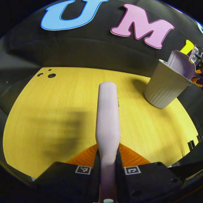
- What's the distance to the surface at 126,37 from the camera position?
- It's about 0.356 metres away.
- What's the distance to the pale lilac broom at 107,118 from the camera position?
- It's about 0.118 metres away.
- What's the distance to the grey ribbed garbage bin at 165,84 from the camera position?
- It's about 0.311 metres away.
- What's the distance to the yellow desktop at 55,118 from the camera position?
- It's about 0.274 metres away.
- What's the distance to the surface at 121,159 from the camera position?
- It's about 0.086 metres away.
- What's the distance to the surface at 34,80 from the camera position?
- It's about 0.399 metres away.
